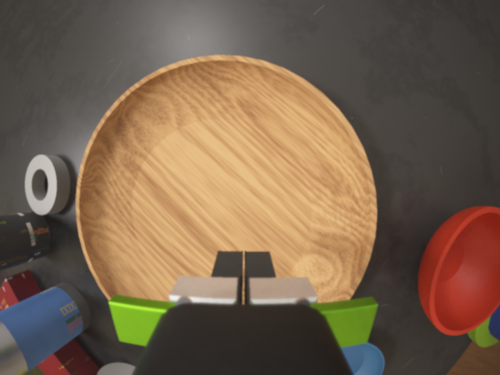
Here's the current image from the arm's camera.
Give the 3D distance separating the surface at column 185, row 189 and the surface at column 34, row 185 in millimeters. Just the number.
177
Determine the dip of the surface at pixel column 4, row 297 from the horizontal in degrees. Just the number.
0
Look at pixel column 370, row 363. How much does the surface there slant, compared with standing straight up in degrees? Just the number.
46
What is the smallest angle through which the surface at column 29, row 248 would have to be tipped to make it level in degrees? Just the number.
90
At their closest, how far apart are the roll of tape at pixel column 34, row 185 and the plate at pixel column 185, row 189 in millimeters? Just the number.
43
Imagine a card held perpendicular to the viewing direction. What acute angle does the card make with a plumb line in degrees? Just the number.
84
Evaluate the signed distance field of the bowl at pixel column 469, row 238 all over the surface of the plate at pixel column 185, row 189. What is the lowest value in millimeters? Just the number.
44
